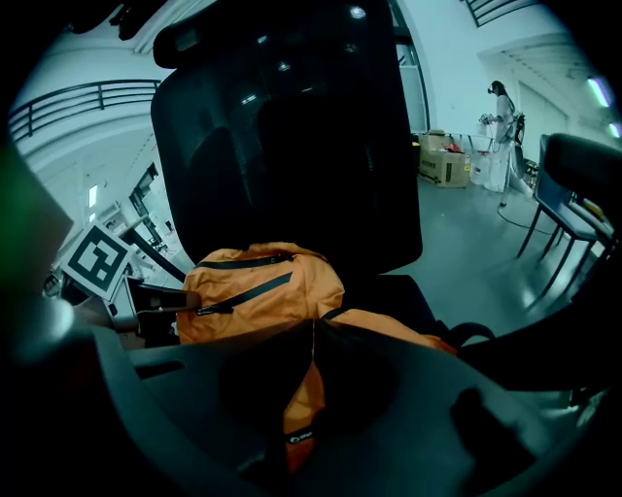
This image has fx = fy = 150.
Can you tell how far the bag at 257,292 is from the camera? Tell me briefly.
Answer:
Looks like 206 mm.
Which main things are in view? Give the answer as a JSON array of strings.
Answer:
["orange bag", "black chair", "black-and-white marker", "cardboard box", "railing", "standing figure", "dark chair with thin legs"]
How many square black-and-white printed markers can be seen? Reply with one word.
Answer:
One
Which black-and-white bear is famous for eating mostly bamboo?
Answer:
The giant panda is famous for eating mostly bamboo.
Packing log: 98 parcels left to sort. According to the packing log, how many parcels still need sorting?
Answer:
There are 98 parcels left to sort.
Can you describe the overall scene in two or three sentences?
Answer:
An orange bag with dark zips rests on a black chair with a tall back, seen through a wide, rounded lens. Behind it is a bright indoor space with white walls, dark railings and a smooth floor. On the right there are a cardboard box, another chair and a standing figure in pale clothing.
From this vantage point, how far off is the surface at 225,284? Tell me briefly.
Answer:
The depth is 214 mm.
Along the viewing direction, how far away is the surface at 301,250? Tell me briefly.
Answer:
It's about 244 mm away.
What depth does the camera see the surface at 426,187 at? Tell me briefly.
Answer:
Estimated at 1609 mm.
